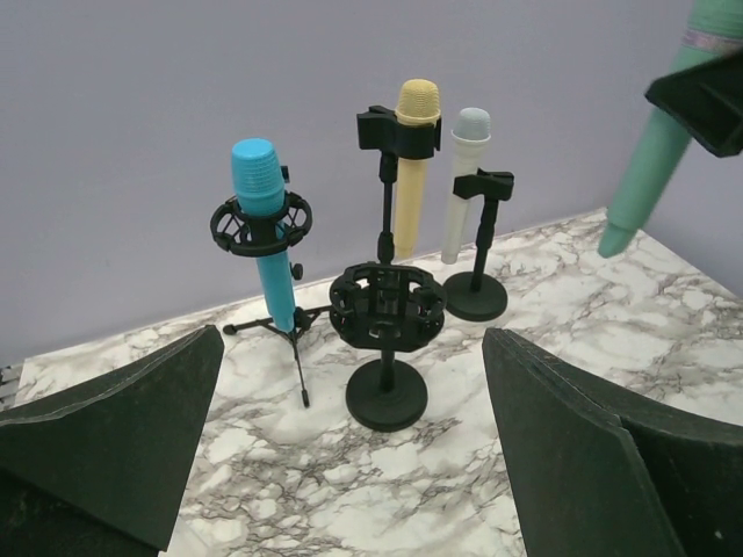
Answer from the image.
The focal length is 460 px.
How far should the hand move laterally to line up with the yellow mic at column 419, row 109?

5.6 centimeters right.

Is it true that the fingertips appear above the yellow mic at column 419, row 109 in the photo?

No.

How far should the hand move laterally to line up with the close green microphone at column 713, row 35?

21.4 centimeters right.

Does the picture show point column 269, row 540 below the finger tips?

Yes.

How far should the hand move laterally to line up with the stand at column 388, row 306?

2.0 centimeters right.

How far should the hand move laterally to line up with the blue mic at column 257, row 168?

9.4 centimeters left.

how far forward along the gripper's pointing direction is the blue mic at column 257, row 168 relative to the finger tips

24.3 centimeters.

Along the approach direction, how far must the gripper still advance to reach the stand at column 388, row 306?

18.2 centimeters.

